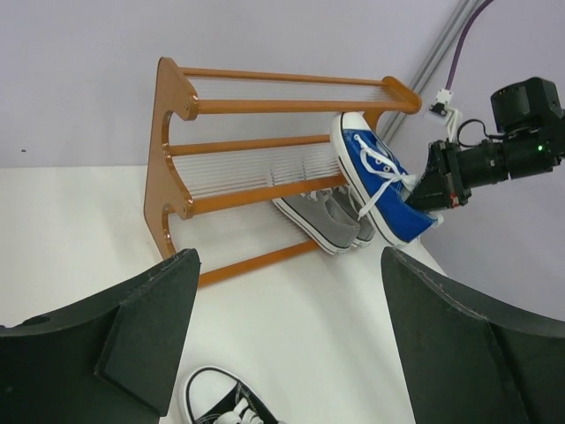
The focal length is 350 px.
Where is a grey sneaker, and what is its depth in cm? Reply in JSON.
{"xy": [314, 211], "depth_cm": 69.7}
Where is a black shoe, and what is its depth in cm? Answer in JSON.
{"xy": [214, 397], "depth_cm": 42.5}
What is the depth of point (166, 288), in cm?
11.1
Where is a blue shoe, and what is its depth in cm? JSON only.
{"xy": [373, 172], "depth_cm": 52.8}
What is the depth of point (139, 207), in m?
0.647
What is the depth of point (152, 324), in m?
0.100
